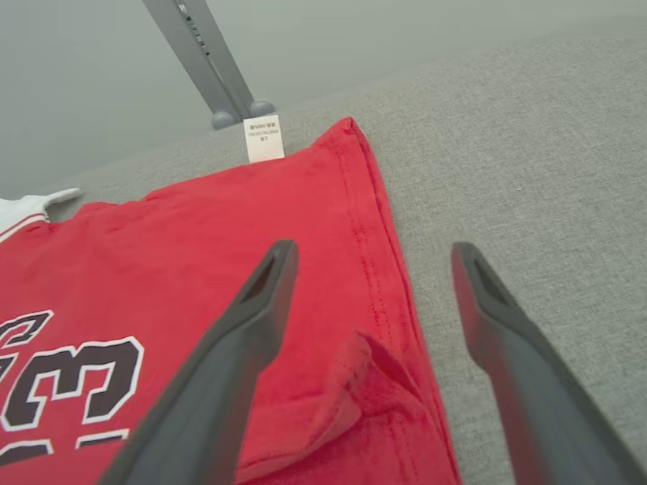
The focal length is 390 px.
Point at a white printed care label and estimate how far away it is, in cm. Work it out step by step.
Pixel: (262, 135)
Edges: (260, 117), (267, 160)
Size in pixels = sqrt((267 - 260)^2 + (160 - 117)^2) = 44 px
Physical size: about 3.2 cm
Distance = focal length * physical size / size in pixels = 390 * 3.2 / 44 = 28.4 cm
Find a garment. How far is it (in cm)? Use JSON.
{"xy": [29, 336], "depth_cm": 23.0}
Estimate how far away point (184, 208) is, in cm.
26.4
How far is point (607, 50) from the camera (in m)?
0.31
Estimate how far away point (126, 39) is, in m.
0.55
